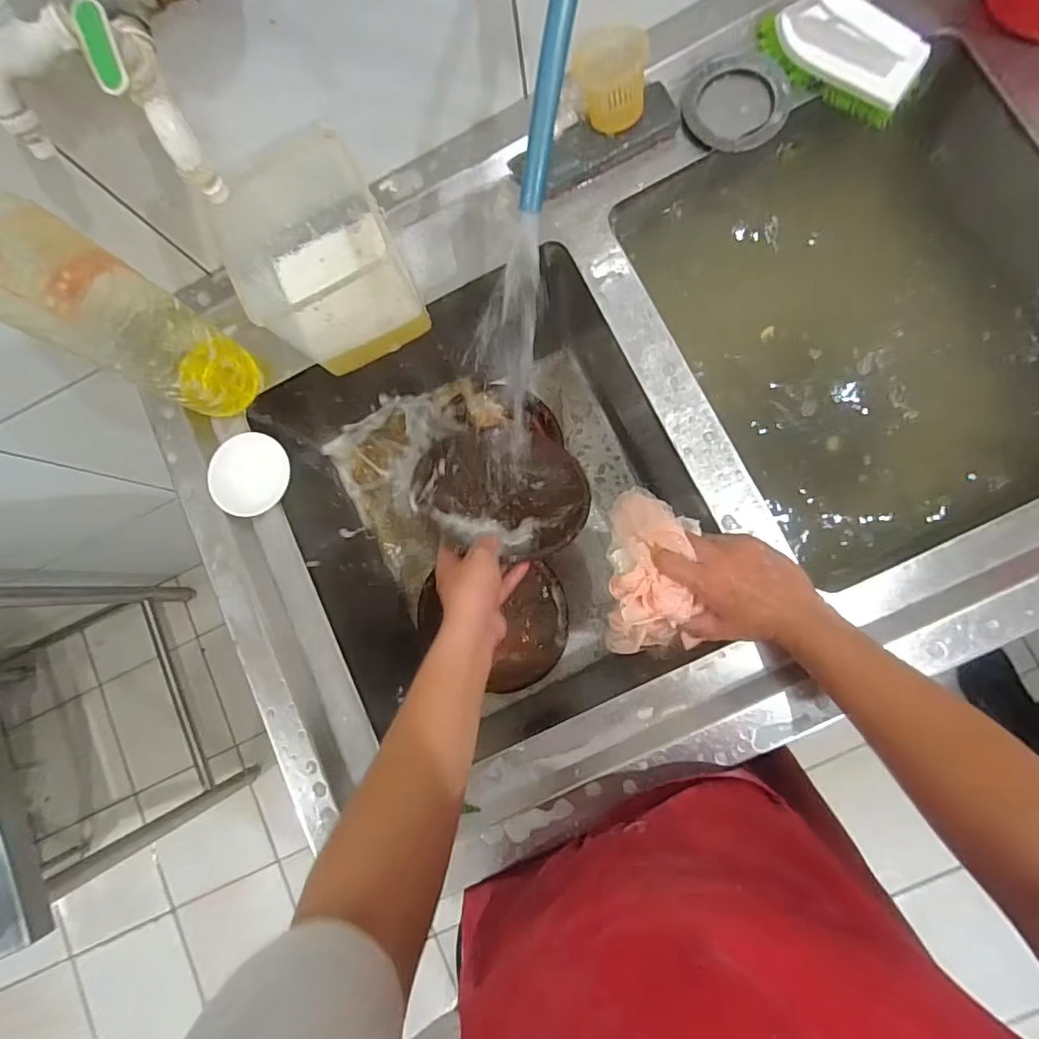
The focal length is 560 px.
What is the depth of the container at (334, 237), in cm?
54.6
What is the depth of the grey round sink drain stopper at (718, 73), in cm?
58.5
